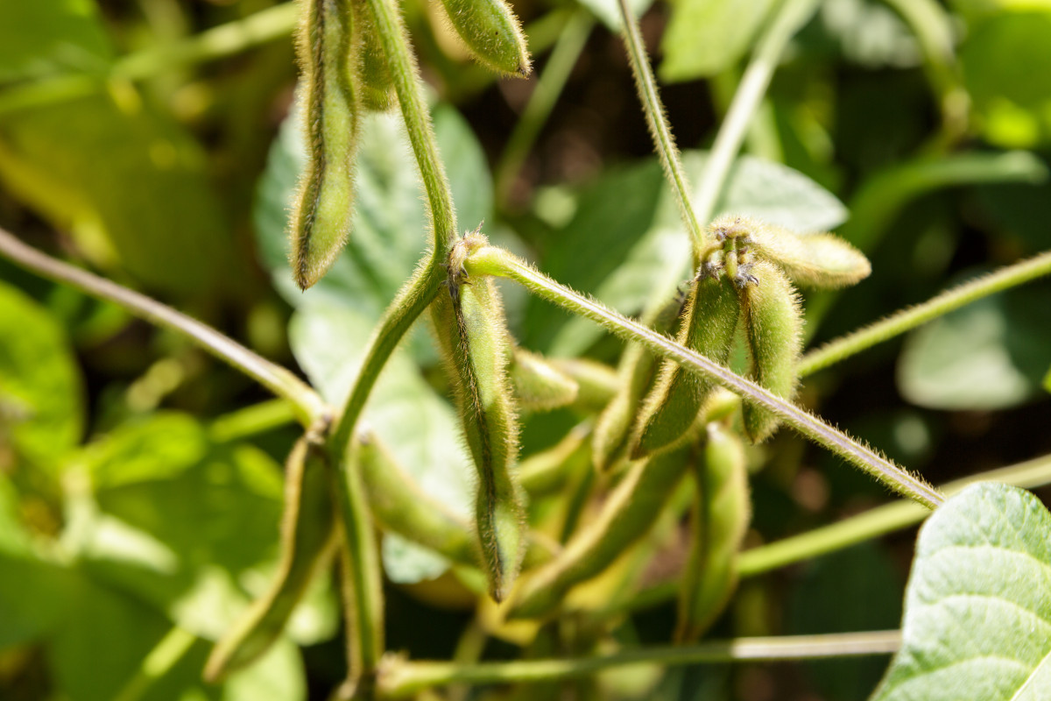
From one end to the other, the soybean pod at pixel [484, 412] is roughly 4.6cm.
